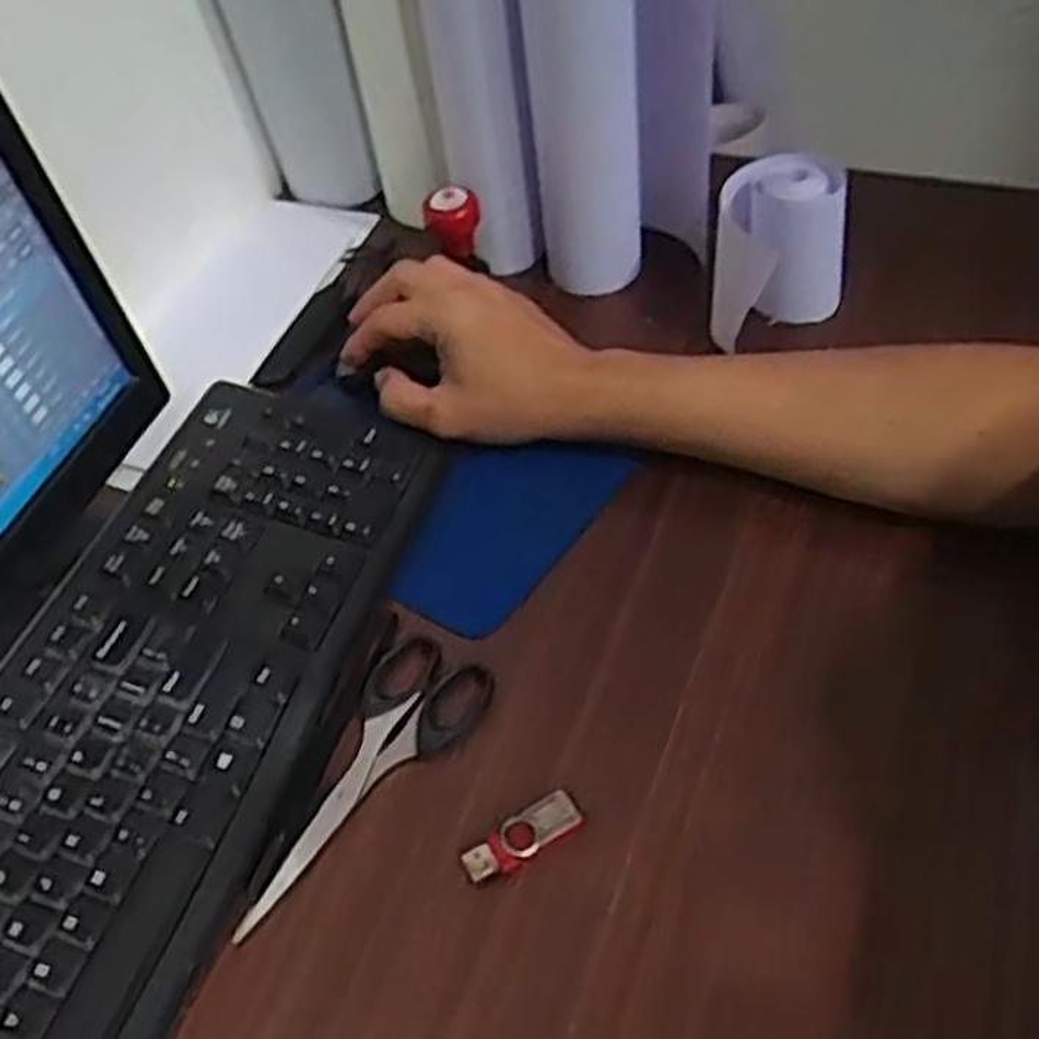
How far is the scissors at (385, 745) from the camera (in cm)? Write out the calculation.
Edges: (232, 936), (493, 695)
Physical size across the line of sight ≈ 15.9 cm
Size in the image = √((493 − 232)² + (936 − 695)²) = 355 px
Focal length ≈ 1060 px
Distance from the camera = focal length × physical size / size in the image = 1060 × 15.9 / 355 = 47.5 cm
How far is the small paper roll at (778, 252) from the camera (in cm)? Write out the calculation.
Edges: (746, 163), (733, 352)
Physical size across the line of sight ≈ 11.0 cm
Size in the image = √((746 − 733)² + (352 − 163)²) = 189 px
Distance from the camera = focal length × physical size / size in the image = 1060 × 11.0 / 189 = 61.7 cm
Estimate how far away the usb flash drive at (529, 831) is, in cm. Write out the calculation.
Edges: (466, 874), (575, 801)
Physical size across the line of sight ≈ 5.5 cm
Size in the image = √((575 − 466)² + (874 − 801)²) = 131 px
Distance from the camera = focal length × physical size / size in the image = 1060 × 5.5 / 131 = 44.5 cm
